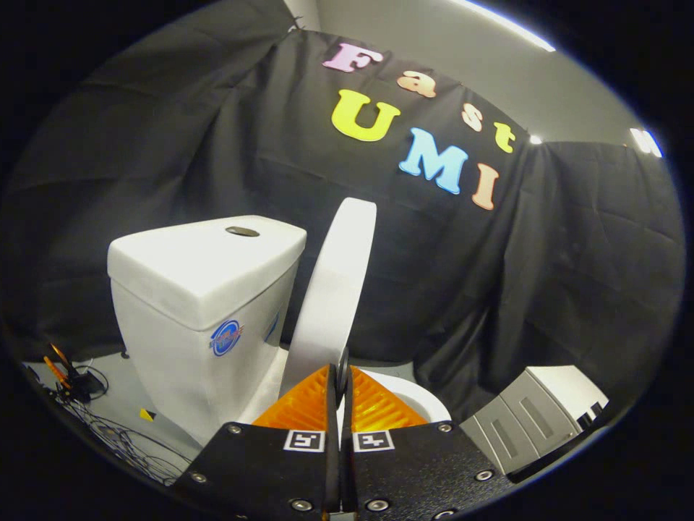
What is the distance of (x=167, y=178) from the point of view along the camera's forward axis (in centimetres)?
69.0

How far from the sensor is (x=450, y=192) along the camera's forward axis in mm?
1049

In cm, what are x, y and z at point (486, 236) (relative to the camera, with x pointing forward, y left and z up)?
(113.8, -78.3, 15.9)

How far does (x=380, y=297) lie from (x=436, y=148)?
36.07 inches

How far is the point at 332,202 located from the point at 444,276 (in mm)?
733

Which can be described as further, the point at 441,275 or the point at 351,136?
the point at 441,275

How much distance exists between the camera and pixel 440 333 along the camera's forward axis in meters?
1.297

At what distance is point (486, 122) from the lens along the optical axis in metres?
0.945

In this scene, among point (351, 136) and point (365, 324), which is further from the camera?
point (365, 324)

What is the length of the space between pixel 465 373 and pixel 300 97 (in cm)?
185.4

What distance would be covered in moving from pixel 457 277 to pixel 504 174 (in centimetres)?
77.4

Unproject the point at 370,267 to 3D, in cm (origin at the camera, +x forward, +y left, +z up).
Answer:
(111.2, -11.2, -3.7)

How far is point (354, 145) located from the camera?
3.042 feet

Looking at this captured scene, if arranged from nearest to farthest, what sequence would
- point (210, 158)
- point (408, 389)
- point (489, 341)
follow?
point (408, 389)
point (210, 158)
point (489, 341)

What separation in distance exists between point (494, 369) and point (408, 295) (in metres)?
0.700

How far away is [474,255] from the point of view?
1.157 metres

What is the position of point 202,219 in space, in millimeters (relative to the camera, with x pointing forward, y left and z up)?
(884, 649, 213)

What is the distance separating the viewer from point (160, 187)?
0.678m

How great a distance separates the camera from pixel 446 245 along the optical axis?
1135mm

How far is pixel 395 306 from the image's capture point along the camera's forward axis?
119.3 centimetres

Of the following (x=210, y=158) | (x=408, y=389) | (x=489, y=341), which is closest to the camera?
(x=408, y=389)

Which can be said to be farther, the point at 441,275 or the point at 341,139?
the point at 441,275

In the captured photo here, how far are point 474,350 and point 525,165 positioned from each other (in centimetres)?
135.7
